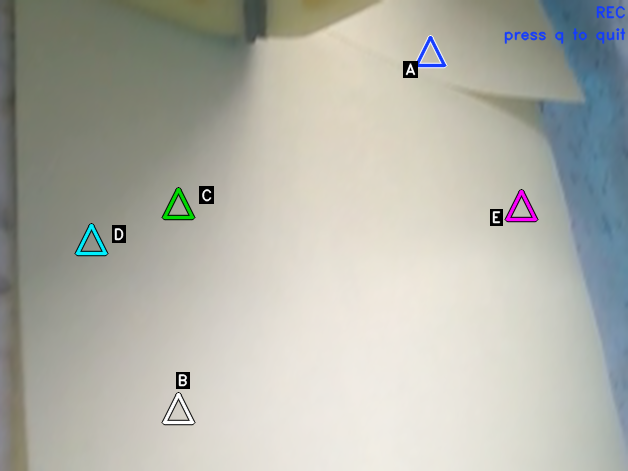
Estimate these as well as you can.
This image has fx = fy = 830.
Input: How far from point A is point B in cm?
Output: Around 7.7 cm
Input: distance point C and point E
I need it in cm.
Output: Around 7.5 cm
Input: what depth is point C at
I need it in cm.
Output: Around 8.0 cm
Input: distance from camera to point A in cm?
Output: Around 13.0 cm
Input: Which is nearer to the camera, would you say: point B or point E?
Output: Point B
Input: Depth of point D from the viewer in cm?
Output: Around 7.1 cm
